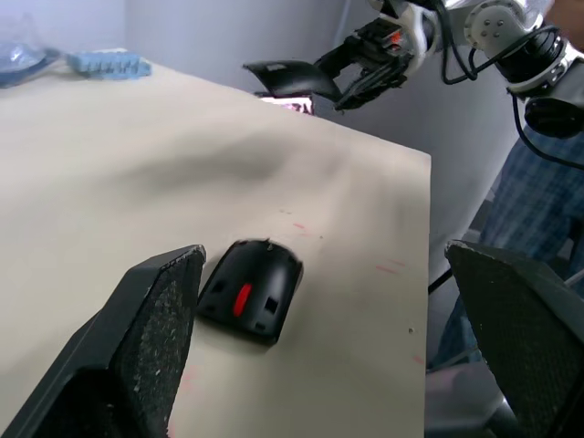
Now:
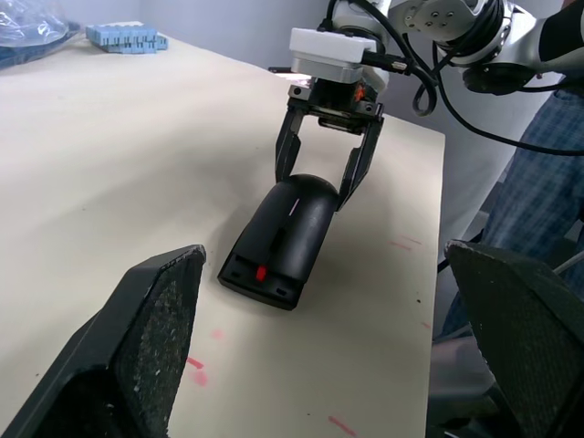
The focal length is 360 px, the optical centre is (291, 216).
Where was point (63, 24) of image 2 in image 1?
[39, 50]
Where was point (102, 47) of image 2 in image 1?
[83, 73]
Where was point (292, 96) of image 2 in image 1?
moved
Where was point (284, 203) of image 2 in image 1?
moved
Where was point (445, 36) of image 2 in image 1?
moved
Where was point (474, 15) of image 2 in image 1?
moved
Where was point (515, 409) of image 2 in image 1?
on the gripper
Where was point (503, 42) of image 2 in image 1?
moved
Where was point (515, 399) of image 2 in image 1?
on the gripper
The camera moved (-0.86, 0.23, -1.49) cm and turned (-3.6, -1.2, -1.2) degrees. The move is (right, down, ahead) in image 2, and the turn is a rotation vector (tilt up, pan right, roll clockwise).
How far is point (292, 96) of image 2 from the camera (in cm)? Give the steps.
In image 1: it moved, so can't triangulate
Depth ≈ 28.6 cm
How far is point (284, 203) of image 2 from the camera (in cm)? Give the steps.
In image 1: it moved, so can't triangulate
Depth ≈ 26.6 cm
